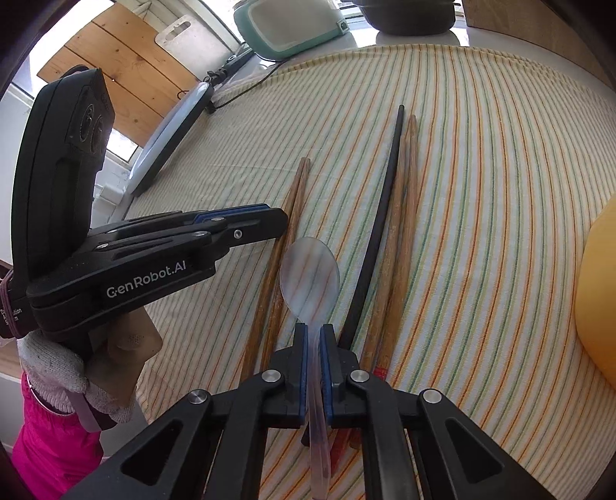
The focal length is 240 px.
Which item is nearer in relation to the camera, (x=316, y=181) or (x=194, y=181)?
(x=316, y=181)

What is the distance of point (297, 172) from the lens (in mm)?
169

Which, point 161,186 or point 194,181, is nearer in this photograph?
point 194,181

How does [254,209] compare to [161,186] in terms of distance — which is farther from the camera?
[161,186]

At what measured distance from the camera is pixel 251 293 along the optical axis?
0.154m

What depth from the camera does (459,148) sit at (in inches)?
4.75

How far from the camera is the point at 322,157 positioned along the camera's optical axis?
0.165 meters

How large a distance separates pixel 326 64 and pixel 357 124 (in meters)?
0.153

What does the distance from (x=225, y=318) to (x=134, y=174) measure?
0.320 metres

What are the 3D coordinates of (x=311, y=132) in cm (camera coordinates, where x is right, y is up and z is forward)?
(0.1, 11.5, 18.0)

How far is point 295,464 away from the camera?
0.350 feet

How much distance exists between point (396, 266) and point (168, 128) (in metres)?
0.349

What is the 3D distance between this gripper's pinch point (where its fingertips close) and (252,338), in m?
0.040

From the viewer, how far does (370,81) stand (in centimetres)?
17.5

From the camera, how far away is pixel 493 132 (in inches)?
4.34

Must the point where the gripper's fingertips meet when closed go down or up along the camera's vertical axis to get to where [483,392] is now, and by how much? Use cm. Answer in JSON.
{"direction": "down", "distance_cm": 2.4}

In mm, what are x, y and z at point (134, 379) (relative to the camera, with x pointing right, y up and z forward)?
(-94, -60, 90)

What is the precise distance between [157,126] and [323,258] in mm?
546

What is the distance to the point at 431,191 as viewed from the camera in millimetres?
122

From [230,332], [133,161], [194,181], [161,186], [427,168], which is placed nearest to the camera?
[427,168]

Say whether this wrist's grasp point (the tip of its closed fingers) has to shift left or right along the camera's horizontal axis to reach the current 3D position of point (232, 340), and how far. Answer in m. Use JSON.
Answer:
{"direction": "left", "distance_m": 0.054}

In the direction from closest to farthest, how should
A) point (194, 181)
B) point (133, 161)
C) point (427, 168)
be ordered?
point (427, 168), point (194, 181), point (133, 161)

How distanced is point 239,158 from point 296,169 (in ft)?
0.256

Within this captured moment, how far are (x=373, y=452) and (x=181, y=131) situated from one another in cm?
38.5

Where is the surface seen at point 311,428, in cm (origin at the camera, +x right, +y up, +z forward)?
(0.1, -8.6, 10.5)

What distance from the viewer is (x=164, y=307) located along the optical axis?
0.641ft

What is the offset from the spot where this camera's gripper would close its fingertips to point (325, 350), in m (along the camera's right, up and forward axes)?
(0.005, 0.002, -0.036)
